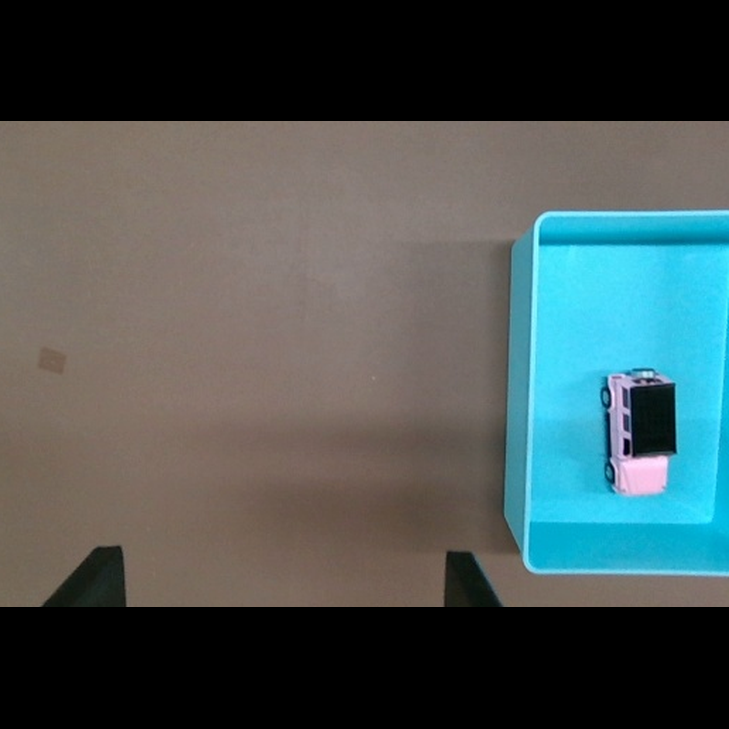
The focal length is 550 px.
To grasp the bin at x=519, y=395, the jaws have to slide right.
